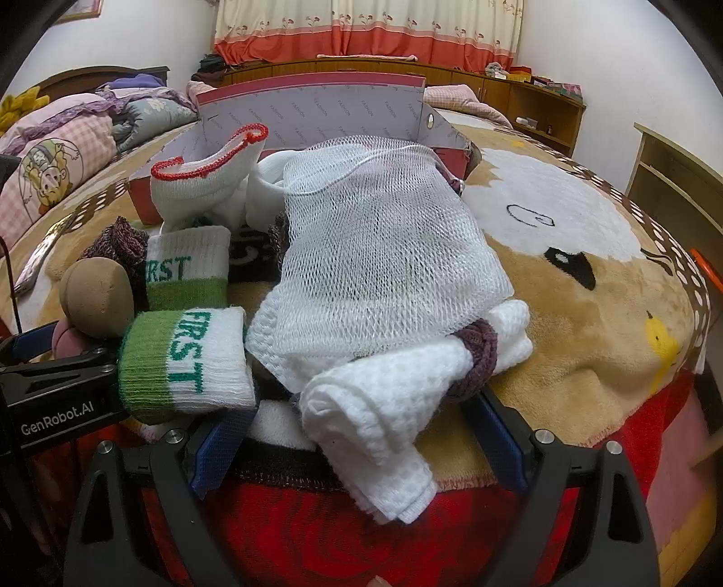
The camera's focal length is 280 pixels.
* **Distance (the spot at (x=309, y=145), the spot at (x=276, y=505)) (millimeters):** 348
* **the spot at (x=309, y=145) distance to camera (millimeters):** 297
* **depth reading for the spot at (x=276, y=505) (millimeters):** 80
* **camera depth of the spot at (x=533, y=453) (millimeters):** 62
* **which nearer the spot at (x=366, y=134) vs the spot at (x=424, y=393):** spot at (x=424, y=393)
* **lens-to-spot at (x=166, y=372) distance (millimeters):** 73
